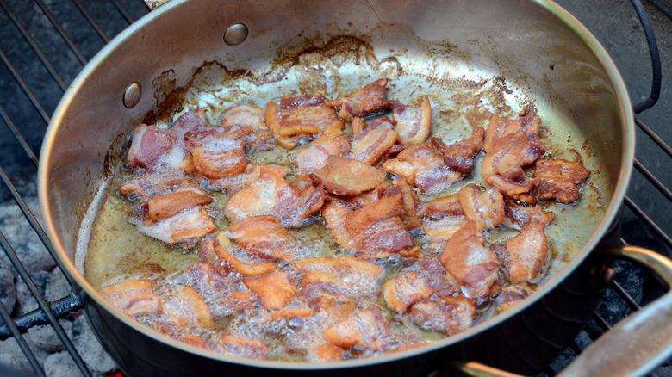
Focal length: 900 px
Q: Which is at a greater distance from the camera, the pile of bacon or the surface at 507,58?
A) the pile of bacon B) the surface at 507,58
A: B
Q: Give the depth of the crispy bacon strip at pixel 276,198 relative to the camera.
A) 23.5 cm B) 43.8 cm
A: B
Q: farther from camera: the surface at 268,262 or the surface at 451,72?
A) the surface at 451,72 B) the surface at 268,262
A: A
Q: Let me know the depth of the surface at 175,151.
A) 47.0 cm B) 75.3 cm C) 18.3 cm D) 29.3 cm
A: A
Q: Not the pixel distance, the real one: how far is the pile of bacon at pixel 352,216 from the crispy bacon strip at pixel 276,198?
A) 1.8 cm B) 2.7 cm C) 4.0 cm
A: C
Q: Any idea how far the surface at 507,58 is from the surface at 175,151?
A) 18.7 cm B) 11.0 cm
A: A
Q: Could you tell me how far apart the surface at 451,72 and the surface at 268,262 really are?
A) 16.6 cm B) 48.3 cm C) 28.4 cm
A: A
